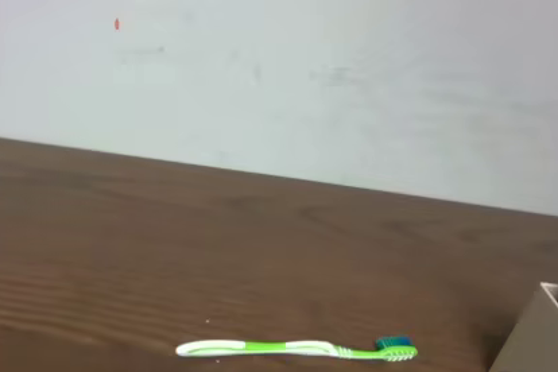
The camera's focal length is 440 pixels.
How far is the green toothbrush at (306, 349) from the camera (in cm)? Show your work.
True span ≈ 18.8 cm
Edges: (177, 349), (415, 349)
Span in the image = 415 − 177 = 238 px
Depth = focal length × true span / span in the image = 440 × 18.8 / 238 = 34.8 cm
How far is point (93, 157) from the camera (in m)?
0.585
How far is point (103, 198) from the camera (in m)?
0.498
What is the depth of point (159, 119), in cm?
57.6
